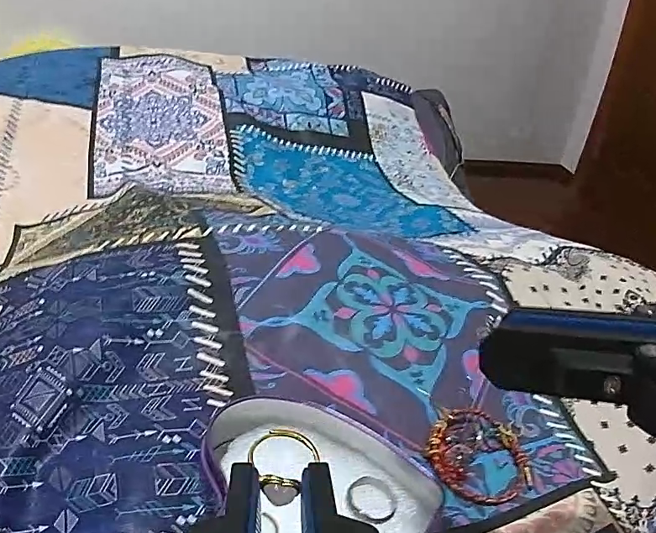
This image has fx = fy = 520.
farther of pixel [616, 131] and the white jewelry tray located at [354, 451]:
Pixel [616, 131].
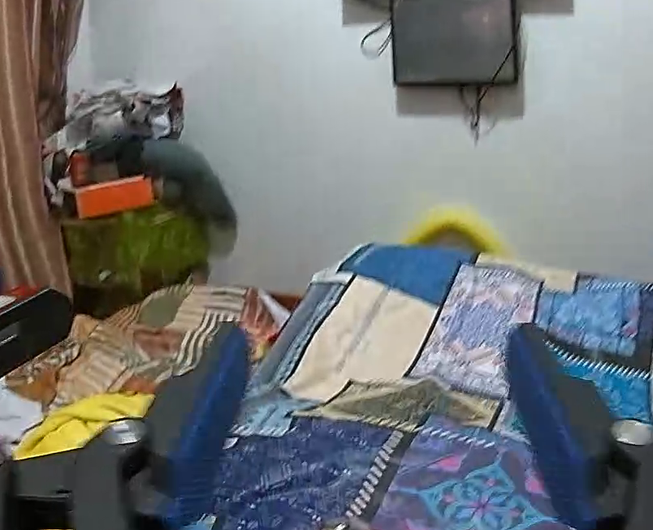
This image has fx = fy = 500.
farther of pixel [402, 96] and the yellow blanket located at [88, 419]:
Pixel [402, 96].
